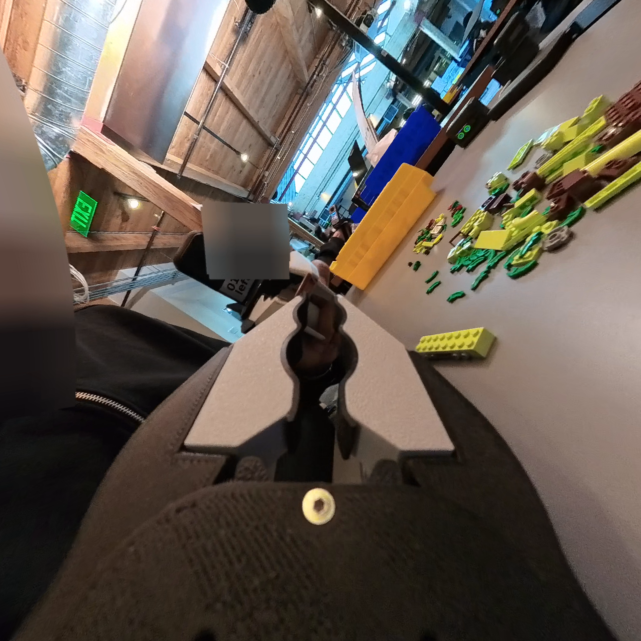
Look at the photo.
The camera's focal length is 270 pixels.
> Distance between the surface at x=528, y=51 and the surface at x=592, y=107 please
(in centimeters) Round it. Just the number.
58
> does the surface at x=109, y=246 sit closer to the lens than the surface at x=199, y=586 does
No.
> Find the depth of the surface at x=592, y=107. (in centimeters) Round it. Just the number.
21
